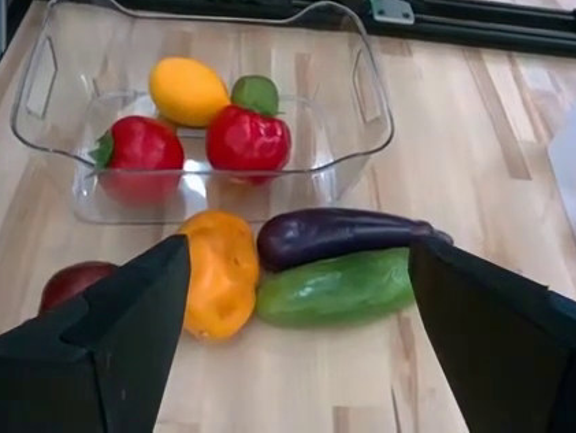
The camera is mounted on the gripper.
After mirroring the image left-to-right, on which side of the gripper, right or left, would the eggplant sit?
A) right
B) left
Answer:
B
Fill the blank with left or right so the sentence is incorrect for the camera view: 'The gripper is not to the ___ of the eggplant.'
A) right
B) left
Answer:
B
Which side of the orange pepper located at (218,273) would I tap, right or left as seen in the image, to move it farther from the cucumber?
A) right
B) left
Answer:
A
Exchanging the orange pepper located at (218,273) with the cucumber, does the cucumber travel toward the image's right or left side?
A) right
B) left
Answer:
B
